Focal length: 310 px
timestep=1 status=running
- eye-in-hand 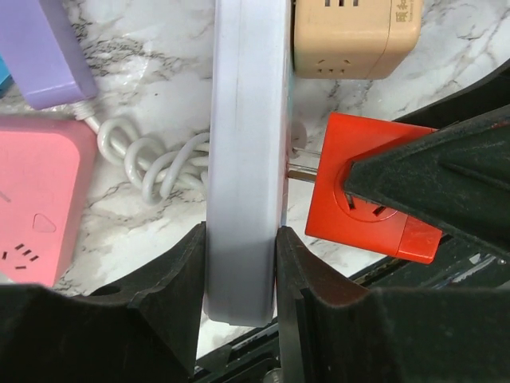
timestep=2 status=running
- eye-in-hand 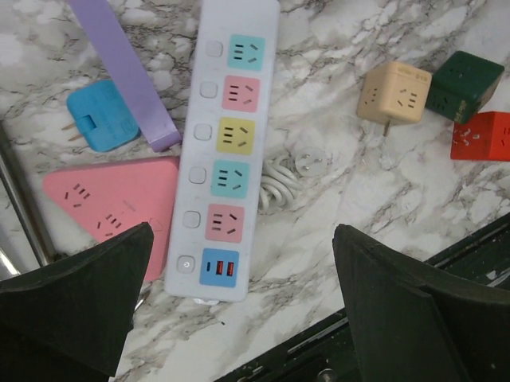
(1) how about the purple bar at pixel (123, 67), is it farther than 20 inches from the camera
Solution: No
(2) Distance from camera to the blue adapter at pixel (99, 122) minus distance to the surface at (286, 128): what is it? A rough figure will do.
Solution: -2 inches
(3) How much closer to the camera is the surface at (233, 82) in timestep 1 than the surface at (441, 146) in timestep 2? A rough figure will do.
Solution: 12 inches
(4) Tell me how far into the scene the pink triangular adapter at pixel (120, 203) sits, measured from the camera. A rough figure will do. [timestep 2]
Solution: 12 inches
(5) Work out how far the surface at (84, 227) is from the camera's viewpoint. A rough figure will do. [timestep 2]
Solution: 12 inches
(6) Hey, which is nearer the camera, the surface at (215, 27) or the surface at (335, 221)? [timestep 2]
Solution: The surface at (215, 27)
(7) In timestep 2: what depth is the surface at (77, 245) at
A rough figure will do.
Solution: 13 inches
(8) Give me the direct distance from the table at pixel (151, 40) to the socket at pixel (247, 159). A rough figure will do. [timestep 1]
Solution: 6 inches
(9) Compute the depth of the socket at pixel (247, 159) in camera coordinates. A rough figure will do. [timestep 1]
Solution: 5 inches
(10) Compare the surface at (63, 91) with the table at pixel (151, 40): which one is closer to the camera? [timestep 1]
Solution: The surface at (63, 91)
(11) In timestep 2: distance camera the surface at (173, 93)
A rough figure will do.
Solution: 14 inches
